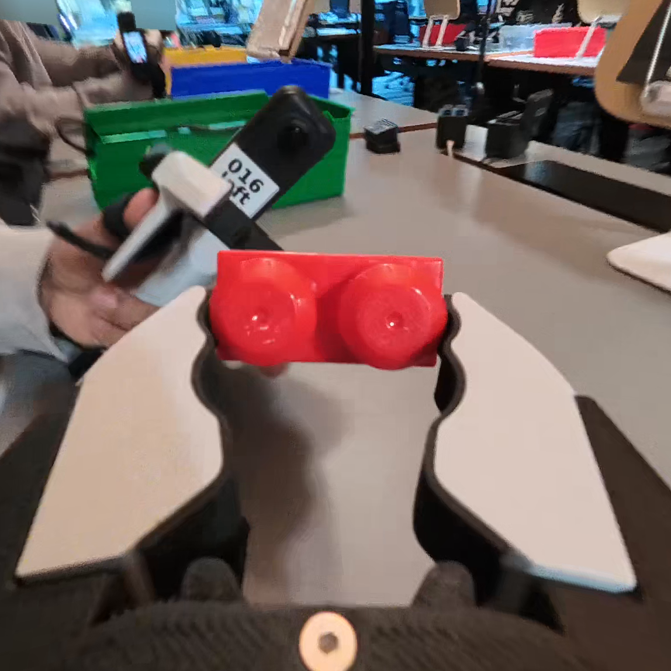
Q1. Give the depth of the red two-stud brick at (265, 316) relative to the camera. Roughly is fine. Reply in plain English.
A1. In this image, the depth of the red two-stud brick at (265, 316) is roughly 4 inches.

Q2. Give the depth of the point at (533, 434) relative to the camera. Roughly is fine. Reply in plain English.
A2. In this image, the depth of the point at (533, 434) is roughly 3 inches.

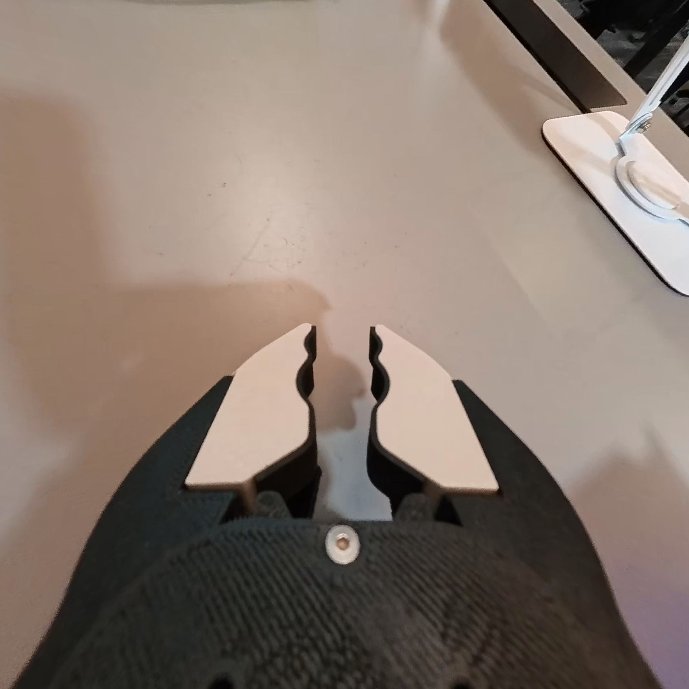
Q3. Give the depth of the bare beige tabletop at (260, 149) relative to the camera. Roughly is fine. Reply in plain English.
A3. In this image, the depth of the bare beige tabletop at (260, 149) is roughly 8 inches.

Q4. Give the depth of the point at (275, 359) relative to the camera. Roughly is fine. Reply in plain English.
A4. In this image, the depth of the point at (275, 359) is roughly 4 inches.

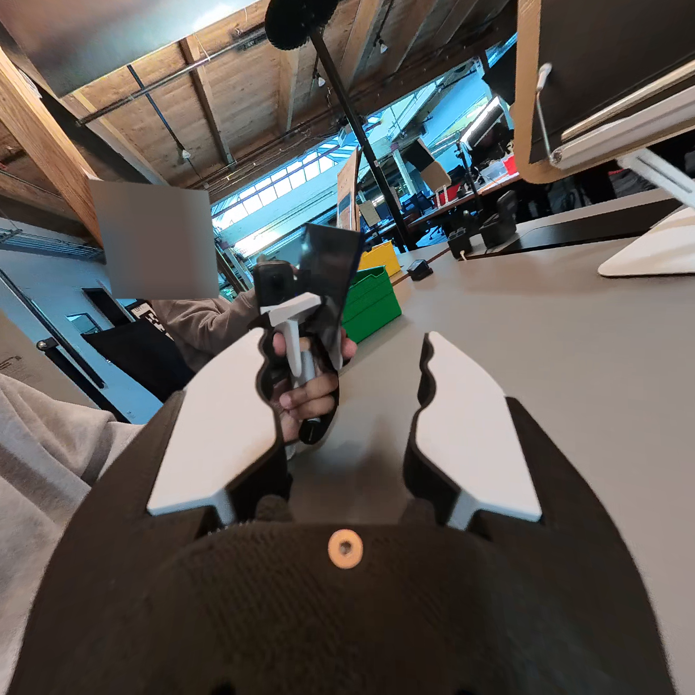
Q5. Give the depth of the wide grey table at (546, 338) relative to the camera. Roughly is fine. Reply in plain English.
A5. In this image, the depth of the wide grey table at (546, 338) is roughly 11 inches.

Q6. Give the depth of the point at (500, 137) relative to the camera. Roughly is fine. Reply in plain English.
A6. In this image, the depth of the point at (500, 137) is roughly 98 inches.

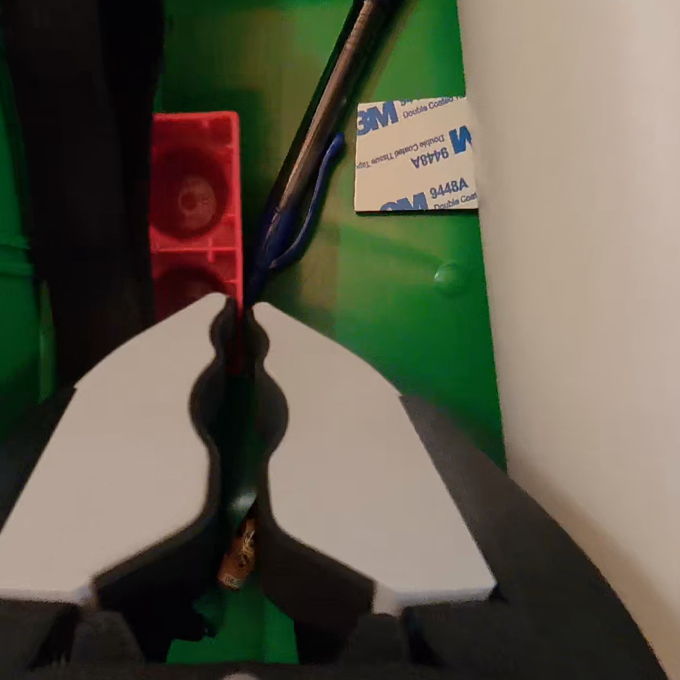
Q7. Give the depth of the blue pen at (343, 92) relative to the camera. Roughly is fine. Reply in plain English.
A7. In this image, the depth of the blue pen at (343, 92) is roughly 6 inches.

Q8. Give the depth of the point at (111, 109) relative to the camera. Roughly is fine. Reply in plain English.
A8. In this image, the depth of the point at (111, 109) is roughly 4 inches.

